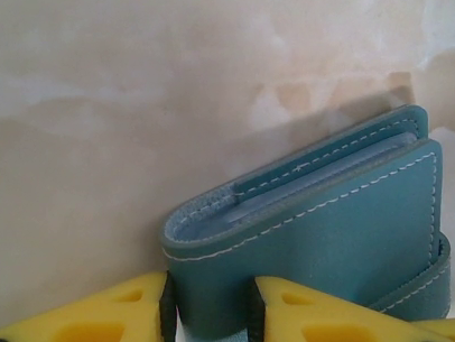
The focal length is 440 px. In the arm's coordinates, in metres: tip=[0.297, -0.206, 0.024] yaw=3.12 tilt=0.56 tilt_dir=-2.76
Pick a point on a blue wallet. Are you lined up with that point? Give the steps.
Blue wallet: pixel (331, 220)
Going straight down, the gripper lands at: (214, 295)
Offset right in the image ≈ 0.026 m
Offset up in the image ≈ 0.015 m
Image right, in the arm's axes = (cos(yaw), sin(yaw)) = (cos(3.12), sin(3.12)) = (-1.000, 0.022)
Image up, in the arm's axes = (-sin(yaw), cos(yaw)) = (-0.022, -1.000)
Move = offset right × image right + offset up × image up = 0.026 × (-1.000, 0.022) + 0.015 × (-0.022, -1.000) = (-0.026, -0.014) m
Goal = tip + move = (0.297, -0.206) + (-0.026, -0.014) = (0.271, -0.220) m
Distance to move = √((-0.026)² + (-0.014)²) = 0.030 m
Lined up (within 0.02 m)? 0.030 ≥ 0.02, so no
